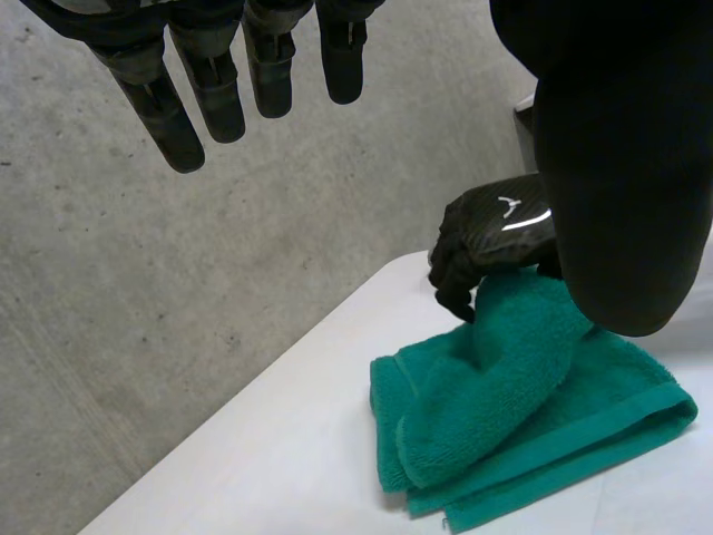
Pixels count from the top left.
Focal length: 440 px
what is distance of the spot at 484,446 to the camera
11.7 in.

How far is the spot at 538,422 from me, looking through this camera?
12.4 in.

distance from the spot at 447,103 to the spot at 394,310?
33.1 in.

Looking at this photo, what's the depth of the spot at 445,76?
51.7 in.

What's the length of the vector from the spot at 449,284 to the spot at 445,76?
45.7 in.

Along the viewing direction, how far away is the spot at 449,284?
13.3 in.

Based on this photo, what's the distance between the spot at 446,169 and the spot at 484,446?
41.0 in.

